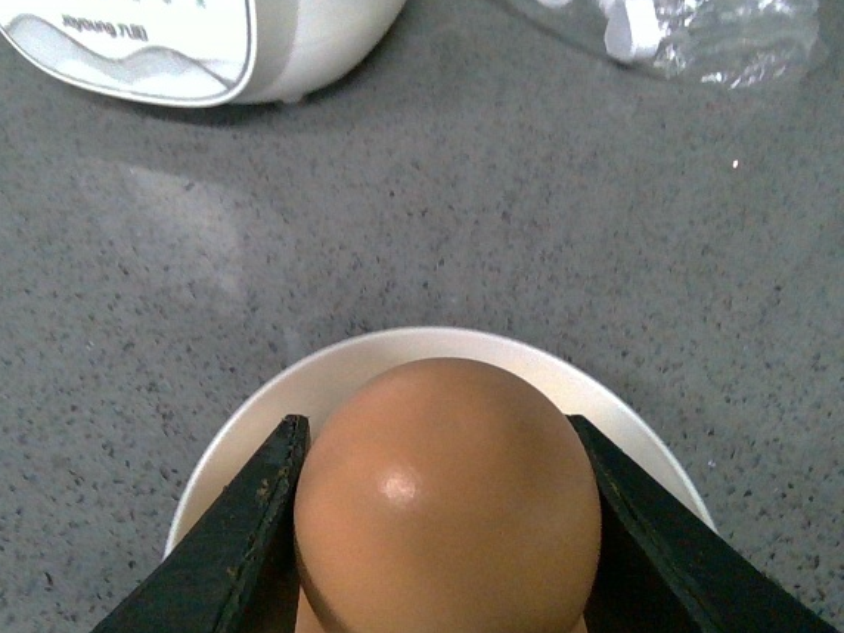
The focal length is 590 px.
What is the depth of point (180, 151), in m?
0.33
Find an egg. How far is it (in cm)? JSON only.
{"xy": [449, 514], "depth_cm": 7.0}
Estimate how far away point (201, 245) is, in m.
0.29
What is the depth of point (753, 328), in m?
0.26
